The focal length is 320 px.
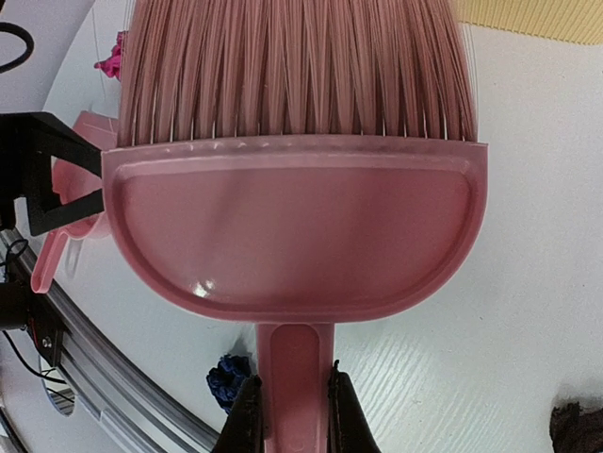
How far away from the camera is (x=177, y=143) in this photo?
8.7 cm

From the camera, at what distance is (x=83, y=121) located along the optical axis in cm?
31.5

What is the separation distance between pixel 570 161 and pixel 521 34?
0.098m

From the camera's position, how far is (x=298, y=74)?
0.285 feet

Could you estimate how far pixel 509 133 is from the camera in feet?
0.548

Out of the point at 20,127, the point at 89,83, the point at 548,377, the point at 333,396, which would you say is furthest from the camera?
the point at 89,83

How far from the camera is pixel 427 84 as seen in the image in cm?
8.6

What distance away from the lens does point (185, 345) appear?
0.241 m

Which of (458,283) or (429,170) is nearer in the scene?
(429,170)

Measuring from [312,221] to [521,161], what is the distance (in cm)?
16.0

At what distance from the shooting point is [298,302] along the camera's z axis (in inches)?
3.45

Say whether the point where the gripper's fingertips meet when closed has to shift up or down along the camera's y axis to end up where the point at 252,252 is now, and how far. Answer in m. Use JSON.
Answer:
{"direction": "up", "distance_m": 0.045}

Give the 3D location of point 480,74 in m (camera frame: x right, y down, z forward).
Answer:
(0.123, -0.102, 0.175)

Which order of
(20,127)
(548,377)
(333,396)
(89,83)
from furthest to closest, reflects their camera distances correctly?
(89,83)
(548,377)
(20,127)
(333,396)

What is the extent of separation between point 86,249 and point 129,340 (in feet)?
0.371

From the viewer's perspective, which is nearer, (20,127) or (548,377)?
(20,127)

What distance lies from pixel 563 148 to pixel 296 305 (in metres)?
0.196

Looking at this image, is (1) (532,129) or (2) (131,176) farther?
(1) (532,129)

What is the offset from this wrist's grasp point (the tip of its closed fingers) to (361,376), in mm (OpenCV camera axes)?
(43, 43, 97)

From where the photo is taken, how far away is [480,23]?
0.170 m

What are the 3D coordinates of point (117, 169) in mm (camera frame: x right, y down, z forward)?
(-54, -18, 88)

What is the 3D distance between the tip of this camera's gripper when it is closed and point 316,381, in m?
0.012

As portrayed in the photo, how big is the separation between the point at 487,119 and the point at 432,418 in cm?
19.3

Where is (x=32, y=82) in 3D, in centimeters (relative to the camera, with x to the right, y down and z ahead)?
(-41.9, -23.0, 36.3)

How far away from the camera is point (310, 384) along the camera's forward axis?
3.42 inches

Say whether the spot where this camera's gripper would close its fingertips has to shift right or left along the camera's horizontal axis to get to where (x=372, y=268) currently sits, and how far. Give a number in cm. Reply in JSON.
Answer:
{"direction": "right", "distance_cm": 2.2}

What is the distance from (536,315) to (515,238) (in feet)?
0.163
